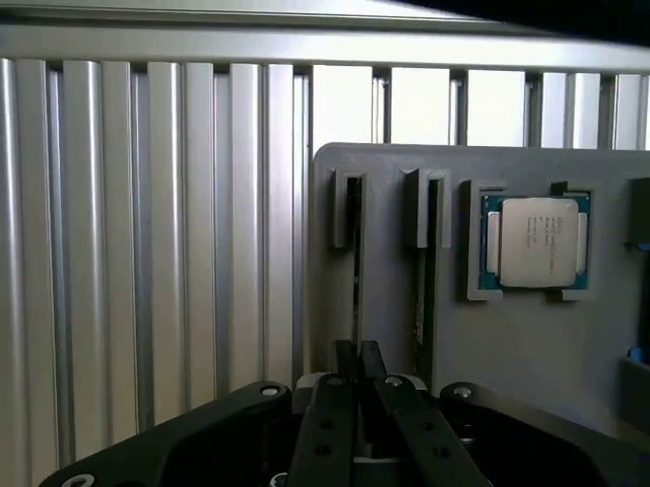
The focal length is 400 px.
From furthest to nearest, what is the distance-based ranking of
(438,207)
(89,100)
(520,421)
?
(89,100)
(438,207)
(520,421)

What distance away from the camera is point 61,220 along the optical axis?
19.7 centimetres

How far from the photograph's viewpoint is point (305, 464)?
0.07 metres

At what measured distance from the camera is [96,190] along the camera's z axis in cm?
19.6

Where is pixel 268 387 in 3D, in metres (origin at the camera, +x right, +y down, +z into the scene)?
(-0.015, 0.038, 0.110)

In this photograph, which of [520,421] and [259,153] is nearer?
[520,421]

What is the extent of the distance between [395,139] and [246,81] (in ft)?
0.26

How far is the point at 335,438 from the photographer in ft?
0.27

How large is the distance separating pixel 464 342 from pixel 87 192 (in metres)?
0.20

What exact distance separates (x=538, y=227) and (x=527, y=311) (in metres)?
0.05

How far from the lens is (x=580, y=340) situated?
0.673 feet

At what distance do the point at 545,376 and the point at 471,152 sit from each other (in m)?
0.12

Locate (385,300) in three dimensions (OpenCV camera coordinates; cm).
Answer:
(3.0, 2.6, 19.9)

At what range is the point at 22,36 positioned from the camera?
0.19m

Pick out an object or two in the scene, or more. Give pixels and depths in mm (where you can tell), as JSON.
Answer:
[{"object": "grey holder", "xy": [387, 324], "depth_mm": 200}, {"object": "ram", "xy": [358, 259]}, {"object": "square silver processor chip", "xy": [535, 241], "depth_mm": 186}]

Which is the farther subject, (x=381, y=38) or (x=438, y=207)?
(x=381, y=38)

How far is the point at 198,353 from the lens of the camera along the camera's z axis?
0.665 feet

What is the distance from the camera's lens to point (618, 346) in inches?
8.11
